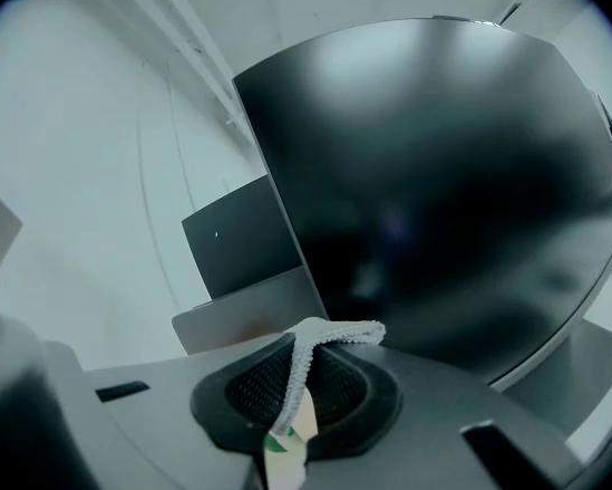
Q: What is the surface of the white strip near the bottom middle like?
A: Bumpy and ribbed
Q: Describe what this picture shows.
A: A wide-angle view shows a large blank screen and a smaller dark panel against pale walls, with a white strip of material draped over a black piece in the foreground.
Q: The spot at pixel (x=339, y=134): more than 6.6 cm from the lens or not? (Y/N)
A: Y
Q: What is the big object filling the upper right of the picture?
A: It is a black monitor with a blank screen.
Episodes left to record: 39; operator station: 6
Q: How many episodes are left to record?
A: There are 39 episodes left to record.
